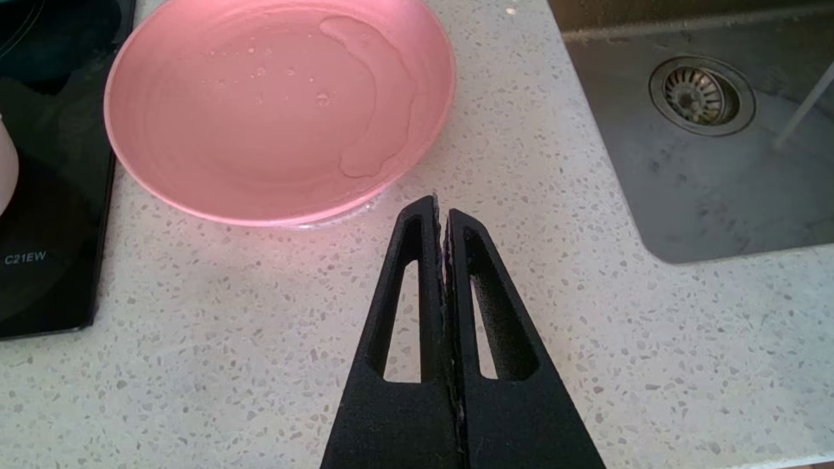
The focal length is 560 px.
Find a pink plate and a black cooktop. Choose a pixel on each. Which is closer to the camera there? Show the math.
Pink plate: pixel (281, 84), depth ≈ 35.0 cm
Black cooktop: pixel (10, 290), depth ≈ 29.8 cm
Compare the depths: 29.8 < 35.0
Closer to the camera: black cooktop
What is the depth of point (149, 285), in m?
0.305
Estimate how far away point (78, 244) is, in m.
0.310
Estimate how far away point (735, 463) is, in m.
0.251
